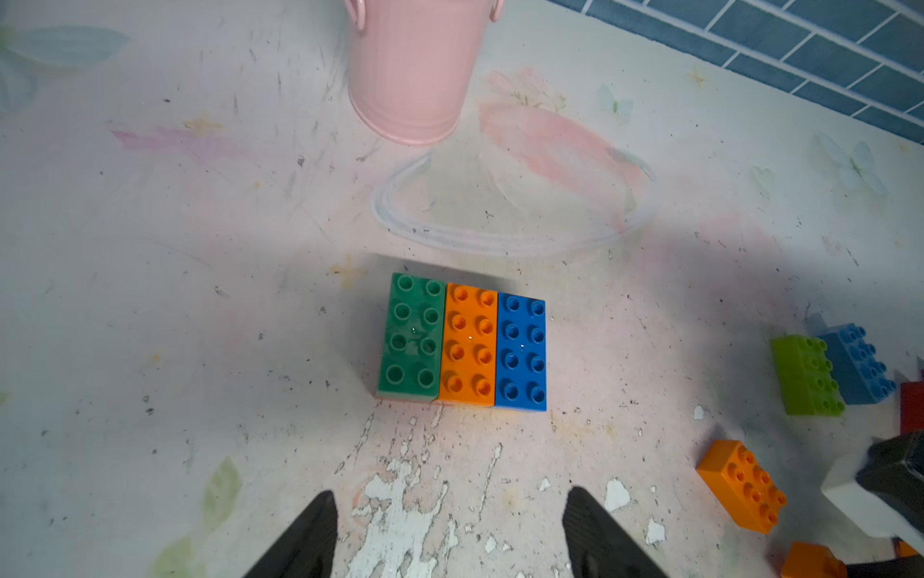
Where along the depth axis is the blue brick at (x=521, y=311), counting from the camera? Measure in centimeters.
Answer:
approx. 20.0 centimeters
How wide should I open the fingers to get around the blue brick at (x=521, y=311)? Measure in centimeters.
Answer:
approx. 3.0 centimeters
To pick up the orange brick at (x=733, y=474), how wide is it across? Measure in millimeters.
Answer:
approx. 36 millimeters
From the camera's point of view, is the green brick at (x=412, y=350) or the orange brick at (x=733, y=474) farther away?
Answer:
the orange brick
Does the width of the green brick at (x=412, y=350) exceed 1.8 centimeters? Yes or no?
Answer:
yes
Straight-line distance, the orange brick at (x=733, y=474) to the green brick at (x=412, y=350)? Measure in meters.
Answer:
approx. 0.236 meters
